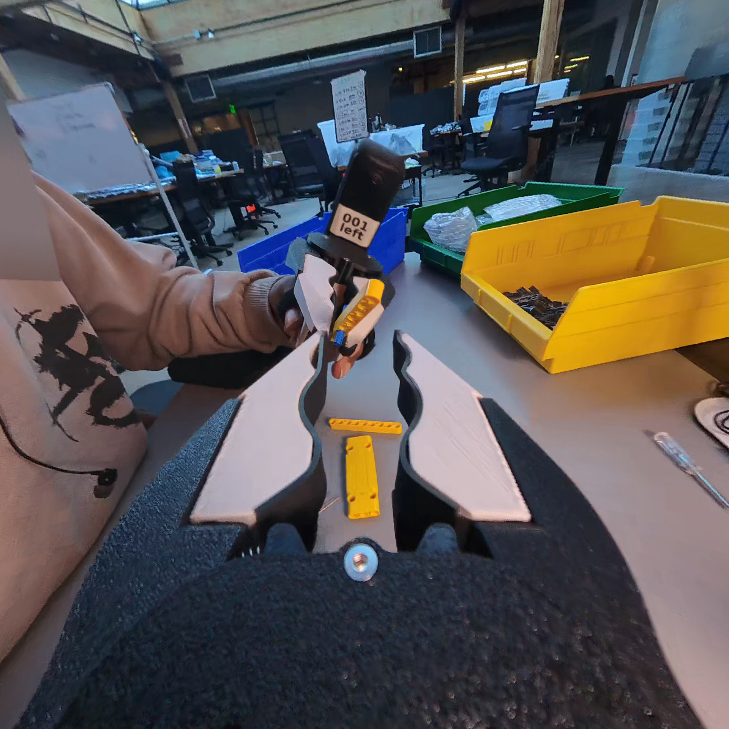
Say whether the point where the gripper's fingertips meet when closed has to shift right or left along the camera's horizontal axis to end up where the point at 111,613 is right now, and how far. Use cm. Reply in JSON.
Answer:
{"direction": "left", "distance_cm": 4.0}

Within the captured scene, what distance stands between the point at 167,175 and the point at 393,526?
413.8 cm

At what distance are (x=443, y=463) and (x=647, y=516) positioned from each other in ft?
0.734

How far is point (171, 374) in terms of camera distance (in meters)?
0.419

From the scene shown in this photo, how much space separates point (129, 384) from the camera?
0.549m

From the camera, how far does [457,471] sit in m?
0.072

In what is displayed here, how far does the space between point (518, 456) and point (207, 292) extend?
37.9 centimetres

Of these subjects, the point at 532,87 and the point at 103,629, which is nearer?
the point at 103,629

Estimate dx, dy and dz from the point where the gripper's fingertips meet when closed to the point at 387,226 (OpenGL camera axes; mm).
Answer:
(41, 236, -403)

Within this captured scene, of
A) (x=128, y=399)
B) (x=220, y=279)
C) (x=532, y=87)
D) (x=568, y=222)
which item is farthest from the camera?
(x=532, y=87)

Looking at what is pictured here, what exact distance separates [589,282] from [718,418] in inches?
11.25

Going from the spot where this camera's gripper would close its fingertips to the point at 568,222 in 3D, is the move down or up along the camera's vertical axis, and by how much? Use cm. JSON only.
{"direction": "up", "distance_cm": 18.4}

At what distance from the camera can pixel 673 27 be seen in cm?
366.8

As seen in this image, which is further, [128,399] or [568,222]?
[568,222]

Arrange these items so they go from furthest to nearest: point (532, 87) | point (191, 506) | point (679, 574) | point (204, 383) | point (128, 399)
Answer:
1. point (532, 87)
2. point (204, 383)
3. point (128, 399)
4. point (679, 574)
5. point (191, 506)

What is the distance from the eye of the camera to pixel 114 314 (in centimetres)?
34.7

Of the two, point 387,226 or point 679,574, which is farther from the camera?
point 387,226

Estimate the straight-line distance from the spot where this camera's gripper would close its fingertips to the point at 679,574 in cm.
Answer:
22.6

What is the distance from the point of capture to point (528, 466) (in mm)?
73

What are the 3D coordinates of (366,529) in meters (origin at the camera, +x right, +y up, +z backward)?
(0.002, -0.120, -0.222)

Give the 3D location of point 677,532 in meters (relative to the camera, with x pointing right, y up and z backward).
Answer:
(0.196, -0.105, -0.192)

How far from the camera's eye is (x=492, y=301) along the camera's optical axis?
1.223 feet

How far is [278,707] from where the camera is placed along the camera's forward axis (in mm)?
38

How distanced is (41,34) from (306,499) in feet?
24.502

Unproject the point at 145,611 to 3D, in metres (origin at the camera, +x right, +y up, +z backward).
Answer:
(-0.035, -0.039, -0.049)

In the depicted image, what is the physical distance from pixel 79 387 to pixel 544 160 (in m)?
4.425

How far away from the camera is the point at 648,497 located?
211mm
